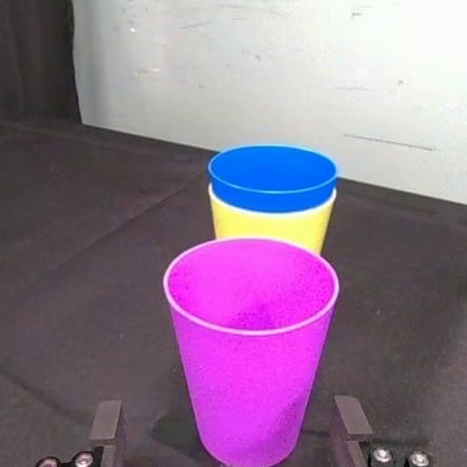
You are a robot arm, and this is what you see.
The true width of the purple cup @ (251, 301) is 52 mm.
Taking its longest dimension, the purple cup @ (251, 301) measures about 91 mm.
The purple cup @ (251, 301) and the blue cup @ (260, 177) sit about 85 mm from each other.
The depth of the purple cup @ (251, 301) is 228 mm.
